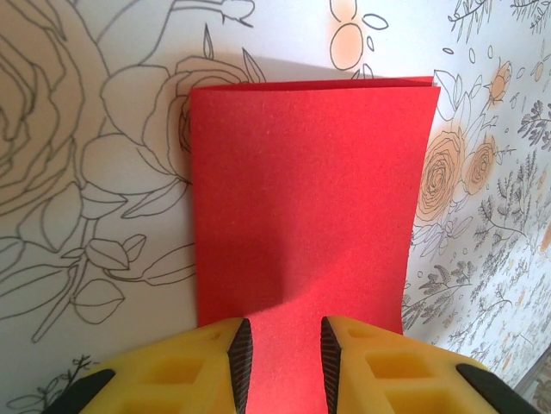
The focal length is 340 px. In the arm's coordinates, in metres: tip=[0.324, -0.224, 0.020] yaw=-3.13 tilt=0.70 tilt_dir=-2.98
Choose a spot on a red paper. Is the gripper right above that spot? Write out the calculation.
Red paper: at (306, 167)
Spot straight below the gripper: (272, 320)
Error right in the picture ≈ 0.012 m
Error up in the picture ≈ 0.044 m
Picture right, in the arm's axes = (cos(yaw), sin(yaw)) = (cos(-3.13), sin(-3.13)) = (-1.000, -0.012)
Picture up, in the arm's axes = (-sin(yaw), cos(yaw)) = (0.012, -1.000)
Move = error right × picture right + error up × picture up = 0.012 × (-1.000, -0.012) + 0.044 × (0.012, -1.000) = (-0.011, -0.044) m
Target = tip + move = (0.324, -0.224) + (-0.011, -0.044) = (0.313, -0.268) m
Length of the move = √((-0.011)² + (-0.044)²) = 0.045 m
Lined up (within 0.02 m)? 0.045 ≥ 0.02, so no
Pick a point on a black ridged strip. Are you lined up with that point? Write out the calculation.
Black ridged strip: at (239, 353)
Spot straight below the gripper: (272, 320)
Error right in the picture ≈ -0.017 m
Error up in the picture ≈ 0.004 m
Picture right, in the arm's axes = (cos(yaw), sin(yaw)) = (cos(-3.13), sin(-3.13)) = (-1.000, -0.012)
Picture up, in the arm's axes = (-sin(yaw), cos(yaw)) = (0.012, -1.000)
Move = error right × picture right + error up × picture up = -0.017 × (-1.000, -0.012) + 0.004 × (0.012, -1.000) = (0.017, -0.004) m
Target = tip + move = (0.324, -0.224) + (0.017, -0.004) = (0.341, -0.228) m
Length of the move = √(0.017² + (-0.004)²) = 0.017 m
Lined up (within 0.02 m)? 0.017 < 0.02, so yes
